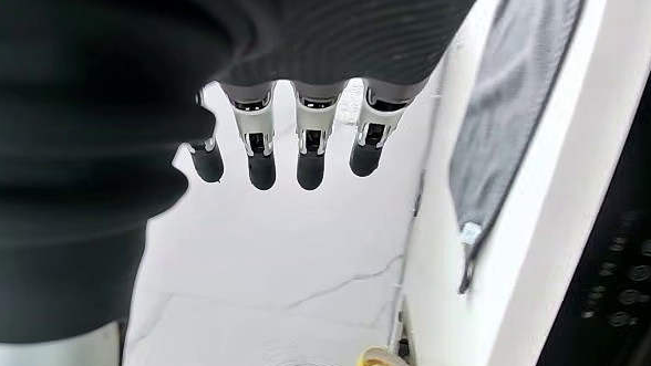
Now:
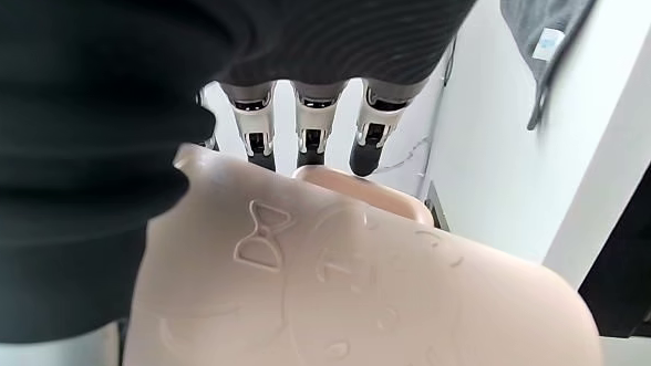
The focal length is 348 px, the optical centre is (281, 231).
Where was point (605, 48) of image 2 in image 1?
[502, 252]
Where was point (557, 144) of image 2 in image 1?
[476, 315]
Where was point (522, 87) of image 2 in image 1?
[456, 255]
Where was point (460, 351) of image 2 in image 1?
out of view
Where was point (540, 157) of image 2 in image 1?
[467, 321]
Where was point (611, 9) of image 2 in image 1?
[506, 225]
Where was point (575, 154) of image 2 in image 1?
[488, 327]
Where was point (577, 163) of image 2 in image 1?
[491, 334]
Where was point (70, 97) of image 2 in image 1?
on the gripper
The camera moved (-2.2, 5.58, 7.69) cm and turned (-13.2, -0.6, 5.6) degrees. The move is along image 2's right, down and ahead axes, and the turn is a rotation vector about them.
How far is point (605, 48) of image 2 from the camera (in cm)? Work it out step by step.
In image 1: (502, 252)
Lens distortion: small
With the camera's turn undone = (502, 252) rotated by (13.2, 0.6, -5.6) degrees = (509, 149)
Disparity in y = 149 - 48 = 101 px
Pixels from centre = 149 - 231 = -82 px
Depth = (focal length · move down - pixels from centre · move ahead) / disparity = (348 · 5.58 - (-82) · 7.69) / 101 = (1941.84 - (-630.58)) / 101 = 2572.42 / 101 = 25.5 cm
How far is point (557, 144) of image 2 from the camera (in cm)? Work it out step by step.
In image 1: (476, 315)
Lens distortion: small
With the camera's turn undone = (476, 315) rotated by (13.2, 0.6, -5.6) degrees = (480, 215)
Disparity in x = 480 - 557 = -77 px
Pixels from centre = 480 - 281 = 199 px
Depth = (focal length · move right - pixels from centre · move ahead) / disparity = (348 · (-2.2) - 199 · 7.69) / (-77) = (-765.6 - 1530.31) / (-77) = -2295.91 / (-77) = 29.8 cm
